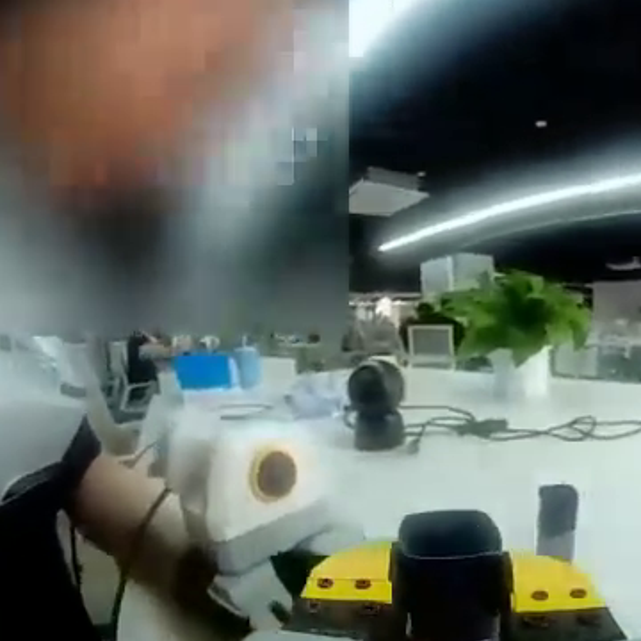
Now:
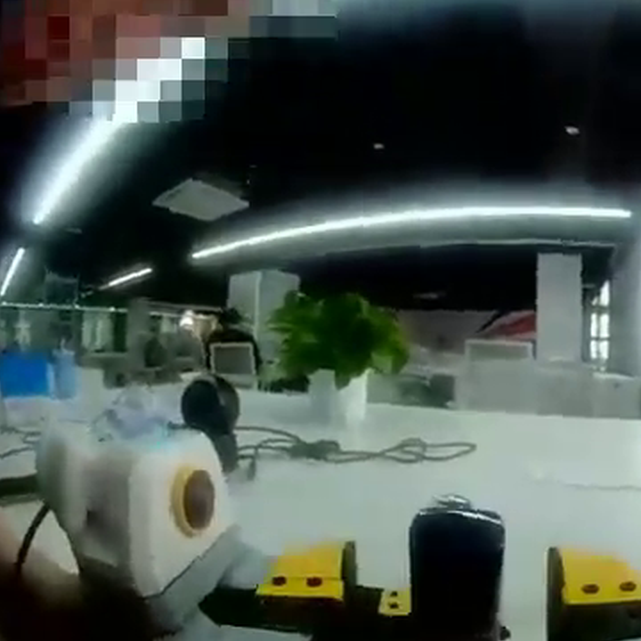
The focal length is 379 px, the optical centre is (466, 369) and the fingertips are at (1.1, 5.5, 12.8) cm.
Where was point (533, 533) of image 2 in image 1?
out of view
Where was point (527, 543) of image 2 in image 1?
out of view
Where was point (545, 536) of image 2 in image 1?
out of view
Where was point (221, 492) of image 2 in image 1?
[311, 468]
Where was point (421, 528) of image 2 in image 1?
[412, 532]
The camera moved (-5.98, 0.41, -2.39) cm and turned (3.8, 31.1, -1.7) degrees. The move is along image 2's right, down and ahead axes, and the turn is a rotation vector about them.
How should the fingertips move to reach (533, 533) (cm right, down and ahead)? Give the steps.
Match in image 1: out of view, so can't triangulate
Depth by eye ≈ 35.8 cm
Right of the camera ≈ 6.8 cm
Down from the camera ≈ 16.8 cm
Offset = (right, down, depth) − fingertips = (6.8, 16.8, 35.8) − (1.1, 5.5, 12.8) = (5.7, 11.3, 23.0) cm
Between the fingers? no
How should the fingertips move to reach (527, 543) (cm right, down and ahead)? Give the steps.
Match in image 1: out of view, so can't triangulate
Depth by eye ≈ 33.2 cm
Right of the camera ≈ 5.9 cm
Down from the camera ≈ 16.7 cm
Offset = (right, down, depth) − fingertips = (5.9, 16.7, 33.2) − (1.1, 5.5, 12.8) = (4.8, 11.2, 20.4) cm
Between the fingers? no
